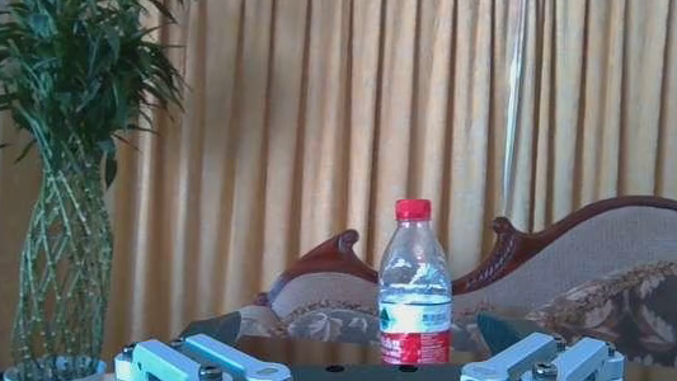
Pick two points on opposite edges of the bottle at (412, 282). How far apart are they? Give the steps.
Physical size ≈ 6.4 cm
Edge pixels: (379, 282), (451, 282)
Size in pixels = 451 − 379 = 72 px
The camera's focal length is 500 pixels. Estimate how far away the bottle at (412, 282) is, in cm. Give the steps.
Depth = focal length × physical size ÷ size in pixels = 500 × 6.4 ÷ 72 = 44.4 cm
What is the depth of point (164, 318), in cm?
246.5
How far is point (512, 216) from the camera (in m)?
2.330
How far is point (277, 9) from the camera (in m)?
2.424
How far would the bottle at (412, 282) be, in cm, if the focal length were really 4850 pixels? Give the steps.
Depth = focal length × physical size ÷ size in pixels = 4850 × 6.4 ÷ 72 = 431.1 cm
